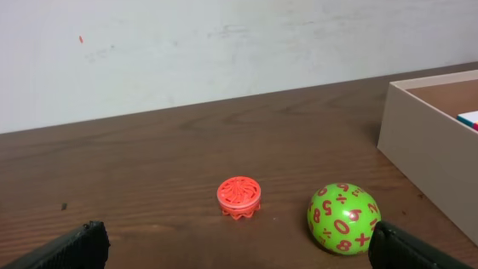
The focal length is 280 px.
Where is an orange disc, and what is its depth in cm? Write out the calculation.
Position in the image: (238, 192)
Opposite edges: (217, 197), (260, 197)
Span in the image = 260 - 217 = 43 px
Physical span ≈ 4.9 cm
Distance from the camera = focal length · physical span / span in the image = 280 · 4.9 / 43 = 31.9 cm
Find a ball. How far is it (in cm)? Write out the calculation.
Position in the image: (344, 215)
Opposite edges: (328, 248), (356, 185)
Span in the image = √((356 - 328)² + (248 - 185)²) = 69 px
Physical span ≈ 6.2 cm
Distance from the camera = focal length · physical span / span in the image = 280 · 6.2 / 69 = 25.2 cm
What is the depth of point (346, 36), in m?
0.571
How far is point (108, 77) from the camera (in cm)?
55.5
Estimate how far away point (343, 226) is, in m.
0.233
